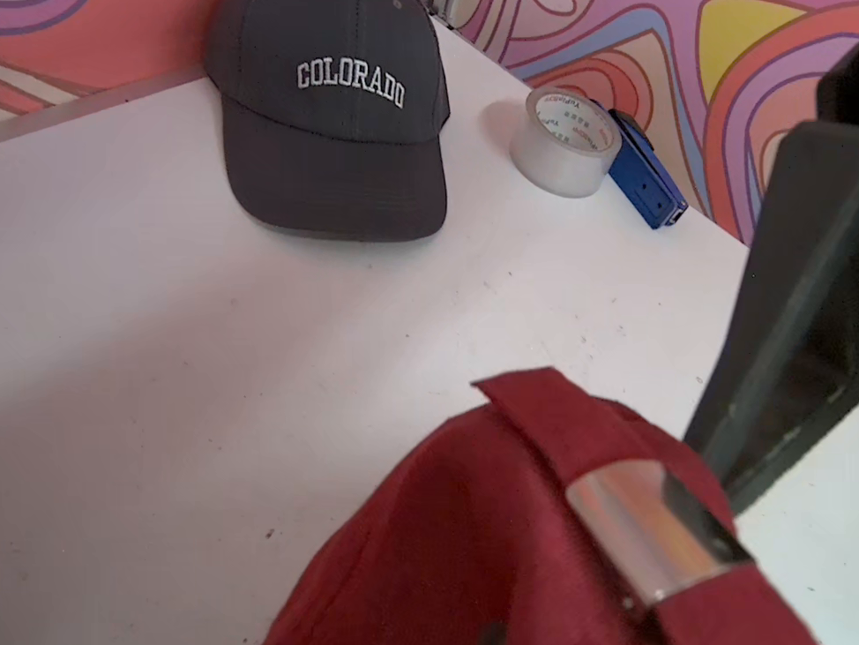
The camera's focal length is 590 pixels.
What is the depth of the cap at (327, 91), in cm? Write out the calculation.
Real size ≈ 17.2 cm
Edges: (220, 91), (445, 91)
Size in pixels = 445 − 220 = 225 px
Distance from the camera = focal length × real size ÷ size in pixels = 590 × 17.2 ÷ 225 = 45.1 cm
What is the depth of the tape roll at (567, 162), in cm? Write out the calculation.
Real size ≈ 8.5 cm
Edges: (524, 122), (608, 166)
Size in pixels = √((608 − 524)² + (166 − 122)²) = 95 px
Distance from the camera = focal length × real size ÷ size in pixels = 590 × 8.5 ÷ 95 = 52.8 cm
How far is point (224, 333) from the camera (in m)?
0.351
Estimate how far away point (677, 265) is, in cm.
55.3
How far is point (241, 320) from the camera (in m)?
0.360
